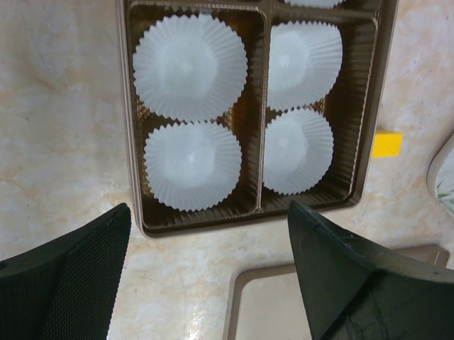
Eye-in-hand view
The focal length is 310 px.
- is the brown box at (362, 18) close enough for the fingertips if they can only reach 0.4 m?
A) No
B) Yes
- B
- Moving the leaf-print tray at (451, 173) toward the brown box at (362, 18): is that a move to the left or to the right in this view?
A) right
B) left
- B
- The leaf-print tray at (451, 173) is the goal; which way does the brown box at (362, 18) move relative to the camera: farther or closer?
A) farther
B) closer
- A
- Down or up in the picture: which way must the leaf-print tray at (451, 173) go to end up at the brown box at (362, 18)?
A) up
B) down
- A
